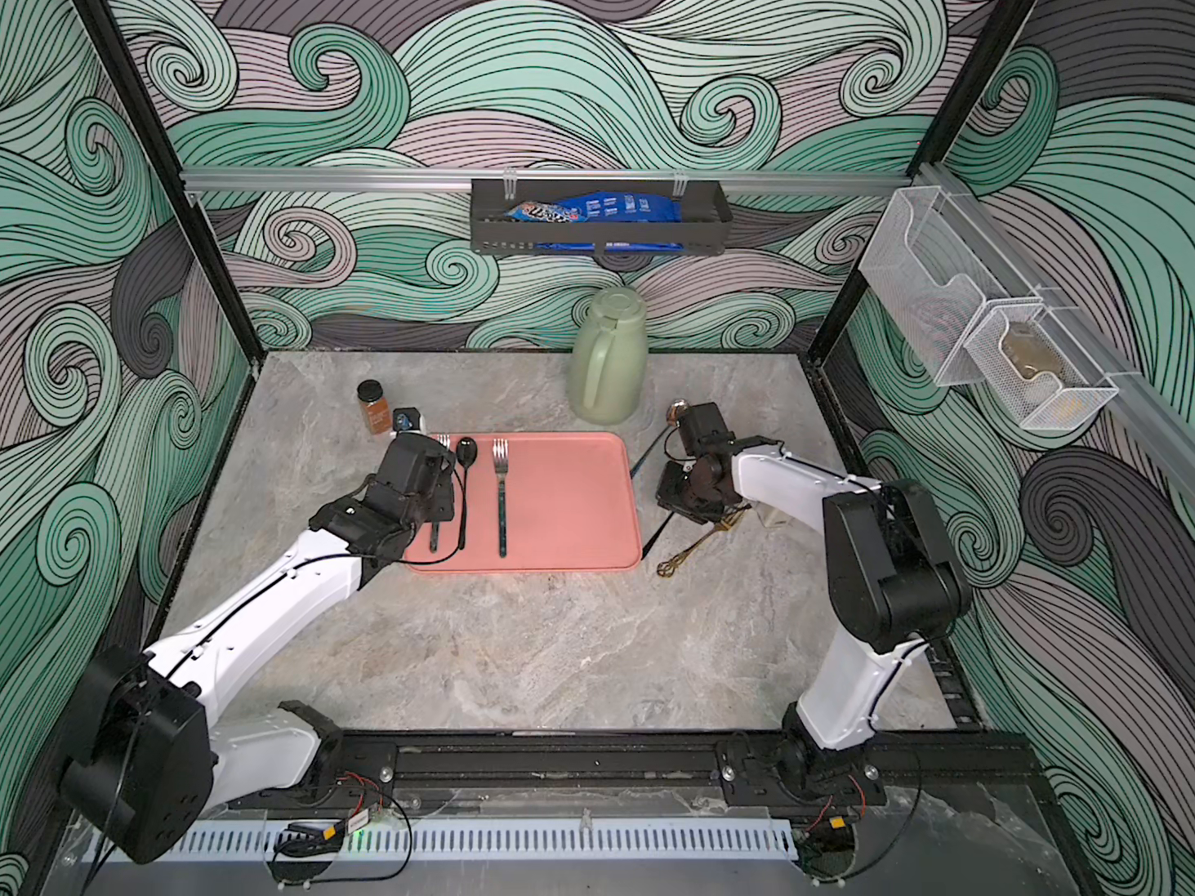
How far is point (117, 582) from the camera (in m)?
0.843
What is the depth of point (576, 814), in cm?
72.5
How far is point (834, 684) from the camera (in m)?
0.604
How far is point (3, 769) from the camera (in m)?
0.654
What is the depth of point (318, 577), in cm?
52.4
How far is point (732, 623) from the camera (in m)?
0.879
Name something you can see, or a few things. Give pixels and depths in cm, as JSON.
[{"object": "silver fork dark handle", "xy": [501, 447], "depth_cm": 105.8}, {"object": "blue snack bag", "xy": [595, 207], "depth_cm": 94.5}, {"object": "pink plastic tray", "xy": [555, 502], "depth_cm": 99.4}, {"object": "white perforated cable duct", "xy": [209, 836], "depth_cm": 70.8}, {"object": "green thermos jug", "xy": [608, 353], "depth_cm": 94.9}, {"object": "orange spice jar black lid", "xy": [370, 390], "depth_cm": 104.0}]
